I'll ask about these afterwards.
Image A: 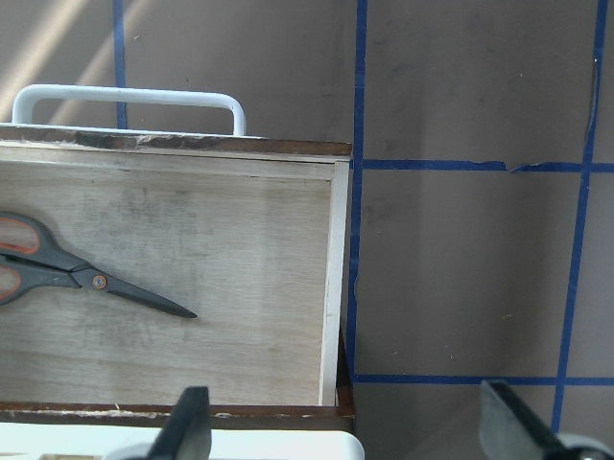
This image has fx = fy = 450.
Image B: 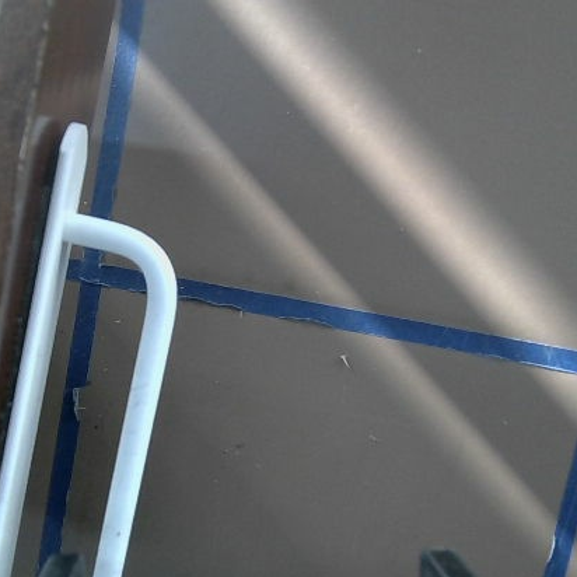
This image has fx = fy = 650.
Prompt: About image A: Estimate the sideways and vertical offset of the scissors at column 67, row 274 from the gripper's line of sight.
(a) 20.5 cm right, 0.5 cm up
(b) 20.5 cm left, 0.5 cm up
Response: (b)

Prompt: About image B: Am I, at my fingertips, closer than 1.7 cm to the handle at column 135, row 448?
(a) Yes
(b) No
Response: (b)

